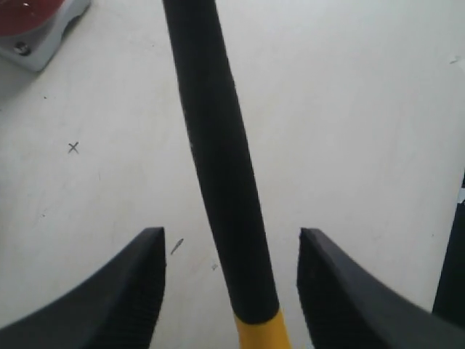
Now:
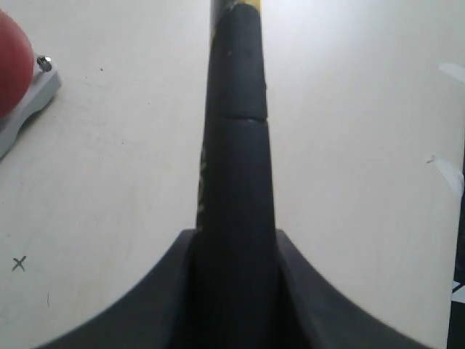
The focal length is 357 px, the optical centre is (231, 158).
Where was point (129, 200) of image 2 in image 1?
[161, 98]
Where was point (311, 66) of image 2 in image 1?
out of view
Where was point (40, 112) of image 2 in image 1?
[80, 17]
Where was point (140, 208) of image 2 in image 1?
[171, 105]
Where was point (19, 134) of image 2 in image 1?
[63, 37]
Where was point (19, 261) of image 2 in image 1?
[73, 145]
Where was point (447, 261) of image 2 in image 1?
[459, 162]
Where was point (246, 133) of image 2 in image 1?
moved
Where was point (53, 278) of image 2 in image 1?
[102, 160]
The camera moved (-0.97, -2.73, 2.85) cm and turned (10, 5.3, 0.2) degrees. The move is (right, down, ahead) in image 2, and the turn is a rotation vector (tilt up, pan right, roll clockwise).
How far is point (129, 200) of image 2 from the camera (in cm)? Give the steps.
Same point in image 1: (161, 98)
Lens distortion: small
Corrected for the turn = (161, 98) rotated by (-10, -5.3, -0.2) degrees = (127, 161)
Parallax in y = 161 − 200 = -39 px
Pixels from centre = 161 − 158 = 3 px
Depth = (focal length × move down − pixels from centre × move ahead) / parallax = (357 × (-2.73) − 3 × 2.85) / (-39) = (-974.61 − 8.55) / (-39) = -983.16 / (-39) = 25.2 cm
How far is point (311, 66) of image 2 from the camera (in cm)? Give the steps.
Same point in image 1: out of view, so can't triangulate
Depth ≈ 34.2 cm
